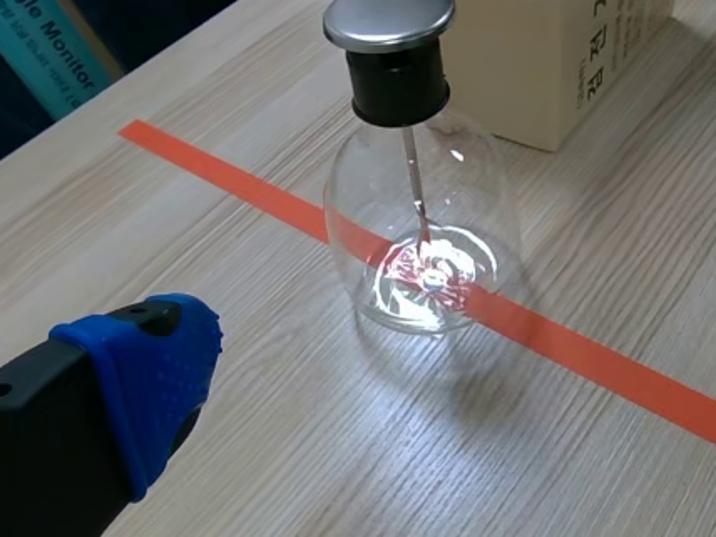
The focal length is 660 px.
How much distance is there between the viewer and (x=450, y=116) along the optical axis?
0.910 ft

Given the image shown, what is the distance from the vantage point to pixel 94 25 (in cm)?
59.6

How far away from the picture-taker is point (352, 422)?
308 millimetres

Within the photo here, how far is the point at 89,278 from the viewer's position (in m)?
0.416

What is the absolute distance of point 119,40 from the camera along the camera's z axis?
2.008 ft

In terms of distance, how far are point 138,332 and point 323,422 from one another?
9.02 inches

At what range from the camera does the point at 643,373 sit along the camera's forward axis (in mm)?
287

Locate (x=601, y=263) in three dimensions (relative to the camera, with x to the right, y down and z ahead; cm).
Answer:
(12.7, -0.3, 33.3)

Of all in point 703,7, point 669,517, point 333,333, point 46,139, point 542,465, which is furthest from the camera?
point 46,139

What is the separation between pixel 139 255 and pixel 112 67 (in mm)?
284

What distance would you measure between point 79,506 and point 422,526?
210mm

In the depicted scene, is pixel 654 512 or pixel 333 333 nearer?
pixel 654 512

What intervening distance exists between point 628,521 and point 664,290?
120 millimetres

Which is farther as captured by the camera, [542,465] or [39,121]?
[39,121]

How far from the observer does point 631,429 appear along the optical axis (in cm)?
27.3

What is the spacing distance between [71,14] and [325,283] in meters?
0.394

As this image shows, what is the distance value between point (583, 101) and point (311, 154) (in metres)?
0.176

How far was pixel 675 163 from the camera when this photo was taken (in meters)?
0.366

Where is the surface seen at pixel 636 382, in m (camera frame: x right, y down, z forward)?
(0.126, 0.052, 0.285)

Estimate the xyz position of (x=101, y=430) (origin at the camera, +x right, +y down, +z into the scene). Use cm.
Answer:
(-3.3, 2.1, 8.8)

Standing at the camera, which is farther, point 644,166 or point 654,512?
point 644,166

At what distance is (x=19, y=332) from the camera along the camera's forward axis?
40.0 cm

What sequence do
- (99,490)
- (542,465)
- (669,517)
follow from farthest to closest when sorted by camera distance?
1. (542,465)
2. (669,517)
3. (99,490)
